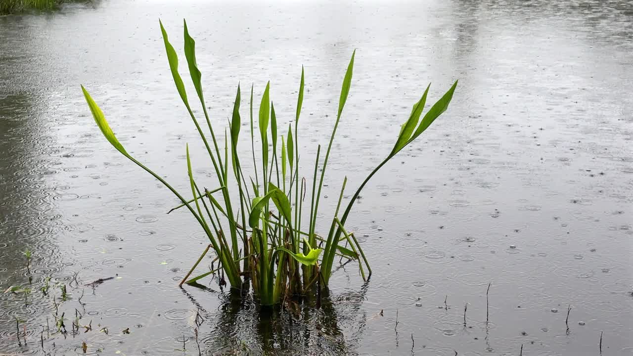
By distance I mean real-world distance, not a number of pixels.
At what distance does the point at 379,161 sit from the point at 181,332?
249 cm

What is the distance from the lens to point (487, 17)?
13.4 m

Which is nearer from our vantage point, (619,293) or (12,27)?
(619,293)

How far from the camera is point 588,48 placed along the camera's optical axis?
966 cm

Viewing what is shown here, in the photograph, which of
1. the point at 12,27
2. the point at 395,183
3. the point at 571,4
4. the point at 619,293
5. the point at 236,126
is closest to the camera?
the point at 236,126

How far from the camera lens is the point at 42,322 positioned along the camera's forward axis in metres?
2.93

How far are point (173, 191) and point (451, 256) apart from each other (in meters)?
1.51

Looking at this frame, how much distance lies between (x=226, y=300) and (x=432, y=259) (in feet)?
3.40

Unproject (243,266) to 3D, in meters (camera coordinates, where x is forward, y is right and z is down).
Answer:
(3.35, -0.32, 0.39)

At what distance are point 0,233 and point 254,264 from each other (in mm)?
1614

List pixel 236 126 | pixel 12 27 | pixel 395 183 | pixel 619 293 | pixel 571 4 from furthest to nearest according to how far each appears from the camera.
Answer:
1. pixel 571 4
2. pixel 12 27
3. pixel 395 183
4. pixel 619 293
5. pixel 236 126

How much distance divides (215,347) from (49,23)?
10762 millimetres

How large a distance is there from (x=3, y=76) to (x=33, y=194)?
4032mm

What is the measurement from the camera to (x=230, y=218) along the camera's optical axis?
2.91 metres

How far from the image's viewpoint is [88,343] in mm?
2789

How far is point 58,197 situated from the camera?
4.43 meters

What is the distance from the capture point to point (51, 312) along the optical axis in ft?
9.87

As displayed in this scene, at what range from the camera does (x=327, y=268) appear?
3.11 metres

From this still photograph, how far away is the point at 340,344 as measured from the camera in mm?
2797

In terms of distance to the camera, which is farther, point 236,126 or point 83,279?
point 83,279

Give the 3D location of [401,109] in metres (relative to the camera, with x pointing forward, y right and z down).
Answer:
(6.57, 0.74, -0.60)

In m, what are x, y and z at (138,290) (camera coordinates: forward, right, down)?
(3.26, -0.77, 0.49)

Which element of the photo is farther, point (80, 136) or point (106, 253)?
point (80, 136)
